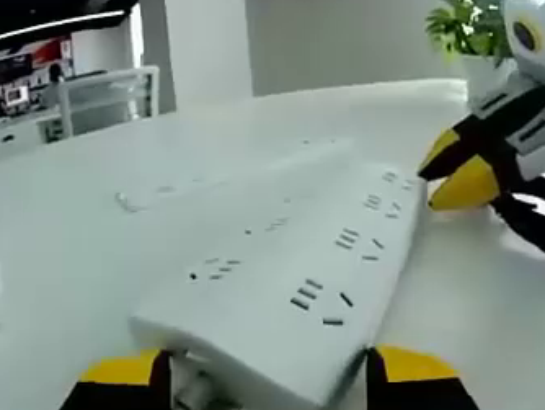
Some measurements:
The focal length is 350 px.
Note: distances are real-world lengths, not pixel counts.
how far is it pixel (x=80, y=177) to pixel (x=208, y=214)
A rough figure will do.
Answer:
9 in
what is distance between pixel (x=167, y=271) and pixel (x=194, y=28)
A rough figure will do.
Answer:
99 in
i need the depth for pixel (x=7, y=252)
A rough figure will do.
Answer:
9 in
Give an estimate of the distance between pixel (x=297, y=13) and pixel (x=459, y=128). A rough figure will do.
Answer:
118 in
